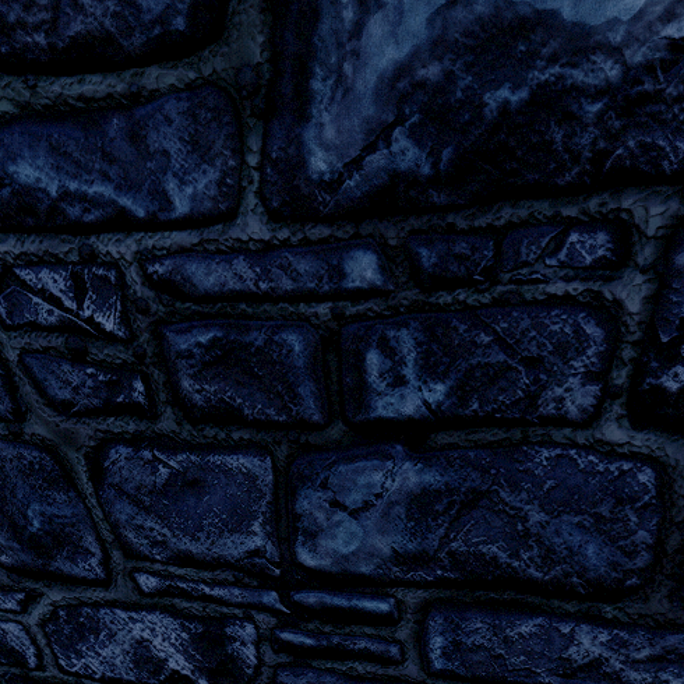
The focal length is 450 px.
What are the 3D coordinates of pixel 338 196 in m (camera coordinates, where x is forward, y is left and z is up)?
(1.16, 0.01, 0.38)

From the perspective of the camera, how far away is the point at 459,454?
1.37m

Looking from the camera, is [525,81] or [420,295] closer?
[525,81]

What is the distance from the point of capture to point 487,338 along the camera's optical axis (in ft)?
4.05

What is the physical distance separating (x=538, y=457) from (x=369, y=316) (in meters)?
0.64

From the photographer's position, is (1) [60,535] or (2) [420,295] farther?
(1) [60,535]

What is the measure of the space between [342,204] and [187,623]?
5.96 feet

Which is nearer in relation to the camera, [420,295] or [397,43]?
[397,43]

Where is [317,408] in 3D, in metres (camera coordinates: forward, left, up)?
(1.39, 0.08, -0.20)

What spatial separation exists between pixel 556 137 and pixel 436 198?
0.93 feet

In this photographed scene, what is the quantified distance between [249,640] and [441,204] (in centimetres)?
183

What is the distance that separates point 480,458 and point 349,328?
555 mm

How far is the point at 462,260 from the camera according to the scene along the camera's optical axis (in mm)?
1171

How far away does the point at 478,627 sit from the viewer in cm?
161

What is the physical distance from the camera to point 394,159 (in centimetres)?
111

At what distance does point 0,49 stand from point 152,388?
1.04 meters

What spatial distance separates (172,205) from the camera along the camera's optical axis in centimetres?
122

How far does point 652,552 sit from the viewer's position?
54.9 inches

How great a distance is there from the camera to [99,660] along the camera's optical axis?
2.05m

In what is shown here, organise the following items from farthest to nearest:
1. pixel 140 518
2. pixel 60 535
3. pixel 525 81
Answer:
pixel 60 535
pixel 140 518
pixel 525 81

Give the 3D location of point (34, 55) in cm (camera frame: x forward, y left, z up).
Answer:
(113, 82, 77)

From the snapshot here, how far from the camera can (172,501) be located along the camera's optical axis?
63.8 inches

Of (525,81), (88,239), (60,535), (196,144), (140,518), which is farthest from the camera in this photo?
(60,535)
